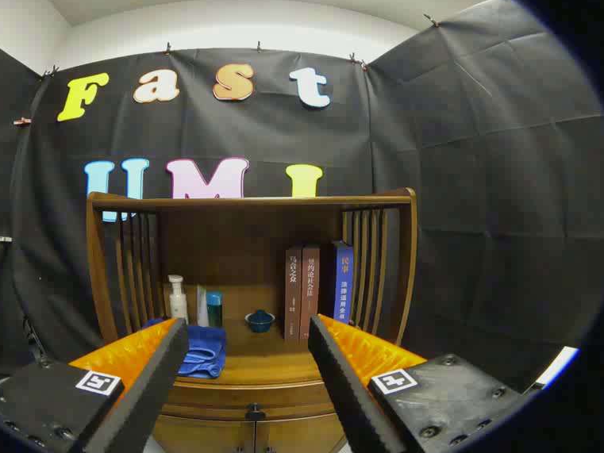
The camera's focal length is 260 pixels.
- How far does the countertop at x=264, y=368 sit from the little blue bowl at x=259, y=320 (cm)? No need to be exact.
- 17cm
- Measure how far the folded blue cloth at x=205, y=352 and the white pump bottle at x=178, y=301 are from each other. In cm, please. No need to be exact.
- 20cm
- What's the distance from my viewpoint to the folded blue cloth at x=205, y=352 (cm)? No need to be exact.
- 41cm
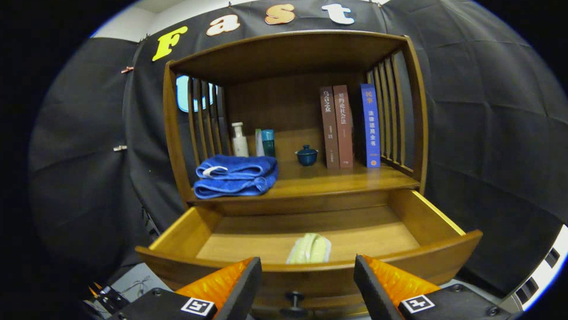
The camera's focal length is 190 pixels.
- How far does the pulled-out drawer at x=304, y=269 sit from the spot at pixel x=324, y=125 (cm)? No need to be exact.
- 43cm
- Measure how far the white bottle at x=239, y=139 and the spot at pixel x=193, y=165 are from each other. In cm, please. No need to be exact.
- 60cm
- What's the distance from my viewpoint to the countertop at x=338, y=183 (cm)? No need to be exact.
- 41cm
